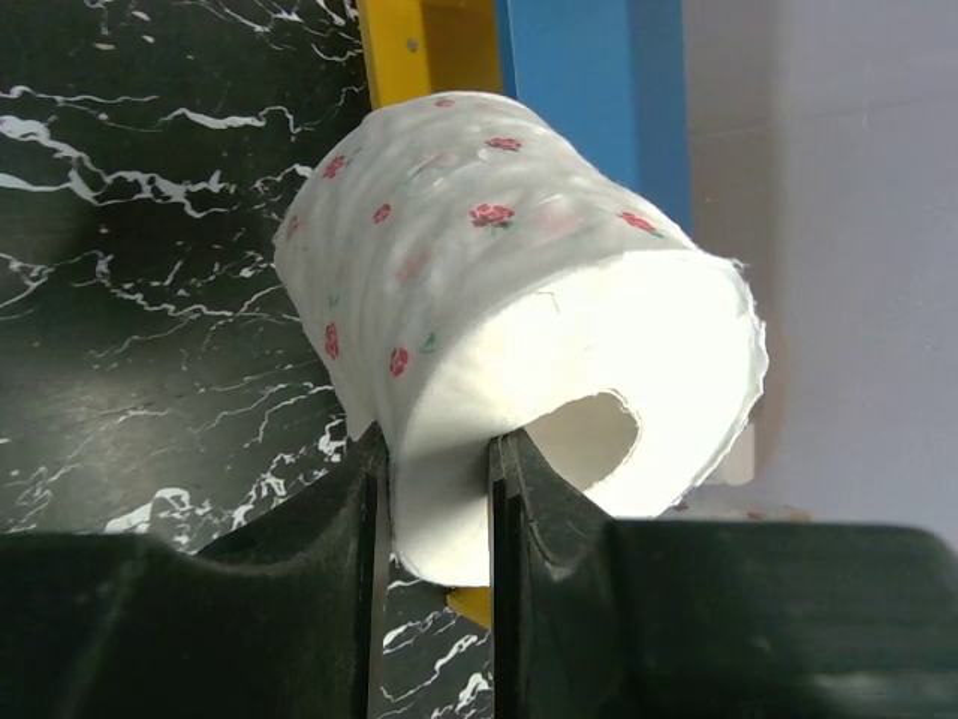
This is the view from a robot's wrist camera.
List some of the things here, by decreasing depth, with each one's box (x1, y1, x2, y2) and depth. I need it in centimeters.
- yellow box: [446, 587, 492, 629]; 51.0 cm
- yellow box: [358, 0, 501, 108]; 43.6 cm

